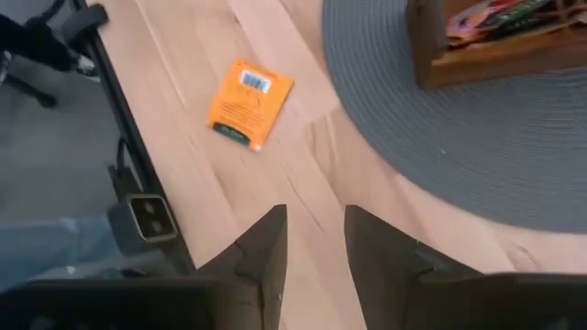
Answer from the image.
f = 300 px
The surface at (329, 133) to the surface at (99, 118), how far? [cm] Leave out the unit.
141.8
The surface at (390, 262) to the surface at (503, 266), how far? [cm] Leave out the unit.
21.2
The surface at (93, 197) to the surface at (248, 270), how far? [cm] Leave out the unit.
150.8
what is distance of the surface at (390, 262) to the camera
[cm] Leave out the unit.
7.1
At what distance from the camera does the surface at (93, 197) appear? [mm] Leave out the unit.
1293
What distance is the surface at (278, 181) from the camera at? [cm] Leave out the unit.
27.3
